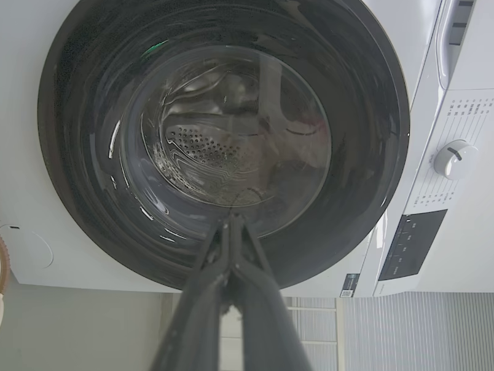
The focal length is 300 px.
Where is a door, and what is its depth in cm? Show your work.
Position in the image: (91, 147)
Endpoints: (40, 141), (407, 141)
Apparent size = 407 - 40 = 367 px
Real size ~ 48.8 cm
Distance = focal length * real size / apparent size = 300 * 48.8 / 367 = 39.9 cm
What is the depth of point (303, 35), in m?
0.341
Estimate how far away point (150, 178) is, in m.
0.514
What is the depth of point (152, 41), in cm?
36.4
